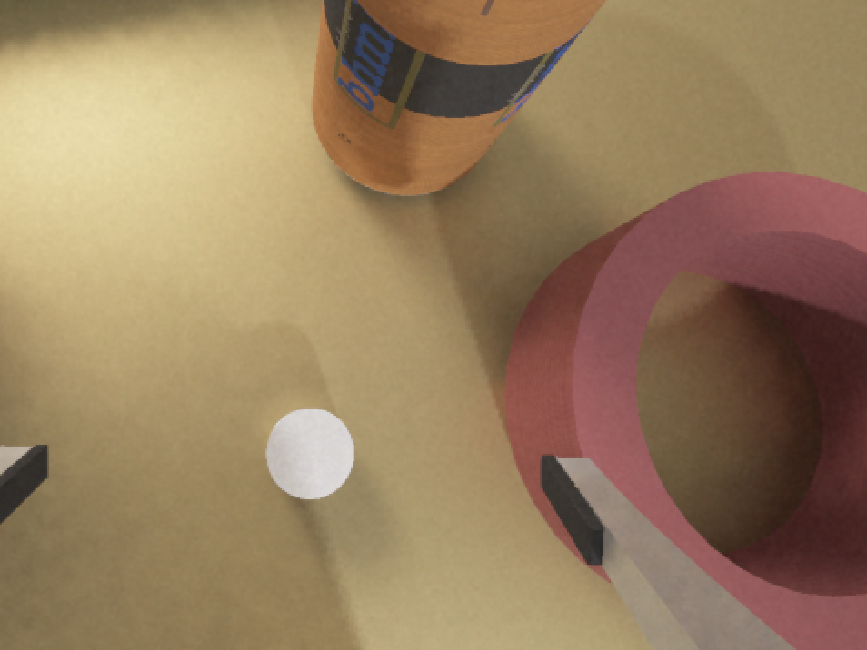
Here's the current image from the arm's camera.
Question: Is the point at (426, 104) on the gripper's line, within 4 centimetres? (Y/N)
Answer: N.

Question: Is the point at (368, 349) on the gripper's line, within 3.9 centimetres? (Y/N)
Answer: Y.

Question: Is the point at (418, 405) on the gripper's line, within 2 centimetres? (Y/N)
Answer: N.

Question: Which horizontal and vertical shift centers the end effector on the roll of tape at (849, 349)?
Answer: Right by 14.0 centimetres, up by 0.7 centimetres.

Question: What forward advance puts the fingertips level with the roll of tape at (849, 349)?
Answer: 6.2 centimetres.

Question: Determine whether the cap at (309, 453) is within 3 centimetres of the end-effector fingertips. (Y/N)
Answer: N.

